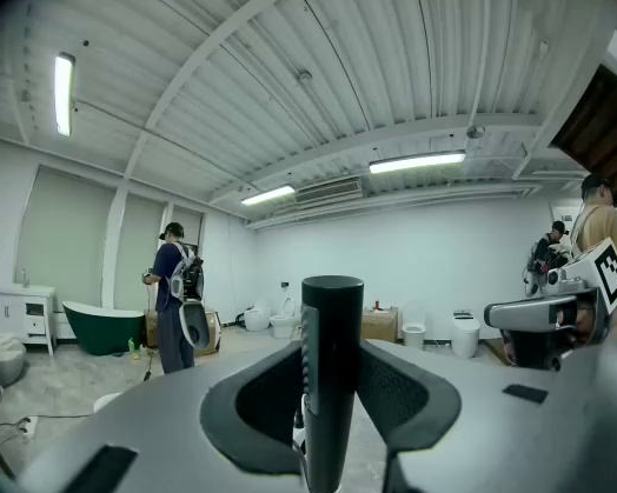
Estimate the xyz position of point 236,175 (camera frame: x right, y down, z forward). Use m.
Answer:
(-1.141, -1.106, 2.616)

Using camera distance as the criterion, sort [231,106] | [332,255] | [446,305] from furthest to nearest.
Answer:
[332,255] → [446,305] → [231,106]

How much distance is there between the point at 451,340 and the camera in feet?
6.511

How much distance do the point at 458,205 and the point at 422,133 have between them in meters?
1.832

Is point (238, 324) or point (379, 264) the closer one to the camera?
point (379, 264)

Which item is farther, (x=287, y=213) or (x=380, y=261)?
(x=287, y=213)

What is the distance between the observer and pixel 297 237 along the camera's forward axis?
4131 millimetres

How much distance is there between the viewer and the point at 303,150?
226.3 centimetres

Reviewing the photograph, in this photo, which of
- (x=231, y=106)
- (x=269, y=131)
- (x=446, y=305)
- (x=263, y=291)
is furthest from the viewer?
(x=263, y=291)

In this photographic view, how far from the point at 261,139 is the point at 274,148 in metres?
0.233

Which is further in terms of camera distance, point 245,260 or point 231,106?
point 245,260

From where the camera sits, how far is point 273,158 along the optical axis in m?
2.470

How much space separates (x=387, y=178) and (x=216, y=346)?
3.872 metres

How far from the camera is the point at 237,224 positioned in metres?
4.353

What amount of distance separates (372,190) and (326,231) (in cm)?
127.6

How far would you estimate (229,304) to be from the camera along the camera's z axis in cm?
388.5

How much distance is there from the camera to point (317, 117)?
1710 millimetres

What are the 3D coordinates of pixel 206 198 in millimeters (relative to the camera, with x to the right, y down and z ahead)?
(-2127, -1012, 3426)

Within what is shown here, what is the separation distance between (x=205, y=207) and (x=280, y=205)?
169.7cm

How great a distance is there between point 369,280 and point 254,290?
9.681ft

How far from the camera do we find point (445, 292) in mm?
2372

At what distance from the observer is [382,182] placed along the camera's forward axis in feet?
9.642

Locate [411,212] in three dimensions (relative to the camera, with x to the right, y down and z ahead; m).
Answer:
(1.902, -0.660, 2.935)
